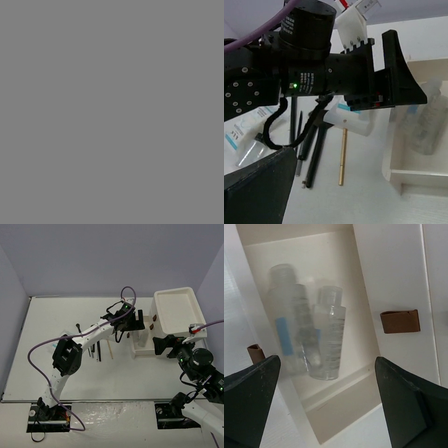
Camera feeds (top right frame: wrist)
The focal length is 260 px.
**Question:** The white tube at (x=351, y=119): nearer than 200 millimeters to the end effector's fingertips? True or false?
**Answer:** False.

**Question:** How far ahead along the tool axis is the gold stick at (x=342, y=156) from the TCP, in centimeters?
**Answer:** 21.1 centimeters or so.

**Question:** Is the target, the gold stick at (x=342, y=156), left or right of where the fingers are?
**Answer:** Left.

